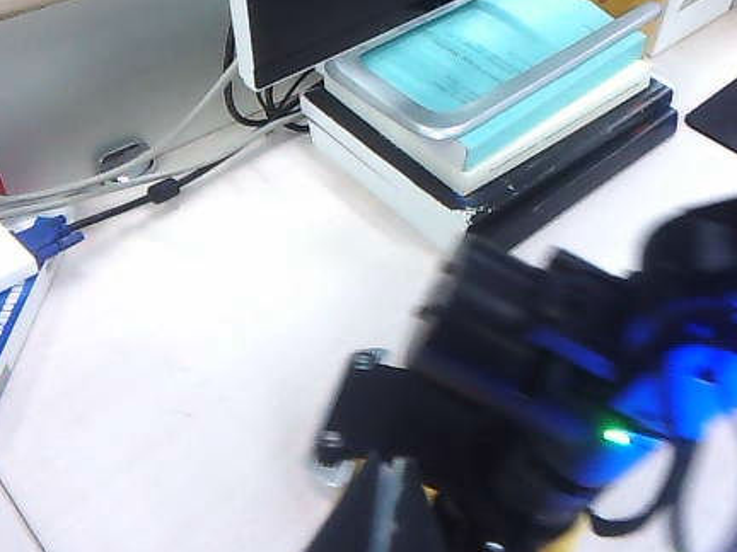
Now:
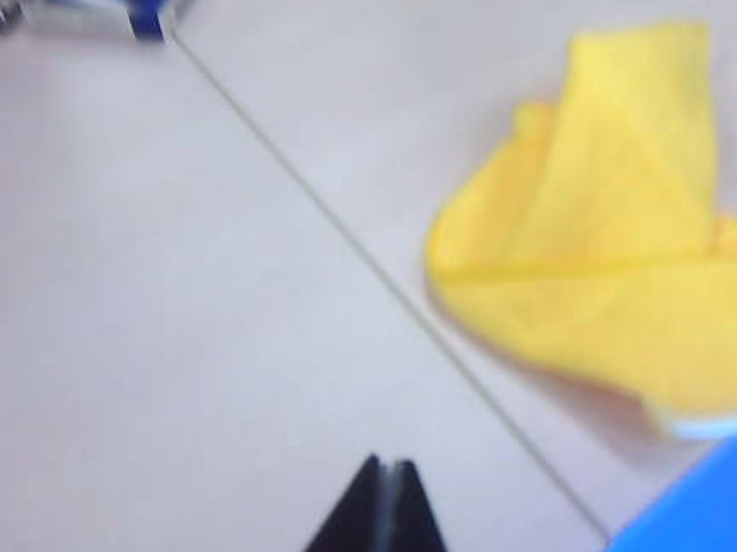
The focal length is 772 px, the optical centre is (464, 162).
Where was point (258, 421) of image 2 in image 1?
out of view
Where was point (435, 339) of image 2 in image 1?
out of view
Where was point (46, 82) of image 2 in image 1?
out of view
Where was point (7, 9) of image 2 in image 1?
out of view
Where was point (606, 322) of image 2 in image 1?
out of view
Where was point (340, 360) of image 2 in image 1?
out of view
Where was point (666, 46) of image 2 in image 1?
hidden
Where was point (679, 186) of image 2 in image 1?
out of view
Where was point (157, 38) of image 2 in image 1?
out of view
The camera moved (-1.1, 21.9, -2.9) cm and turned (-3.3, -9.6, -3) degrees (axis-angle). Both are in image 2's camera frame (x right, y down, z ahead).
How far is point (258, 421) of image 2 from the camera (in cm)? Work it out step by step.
Same point in image 1: out of view, so can't triangulate
Depth by eye ≈ 33.6 cm
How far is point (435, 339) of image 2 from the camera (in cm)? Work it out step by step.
Same point in image 1: out of view, so can't triangulate
Depth by eye ≈ 36.7 cm
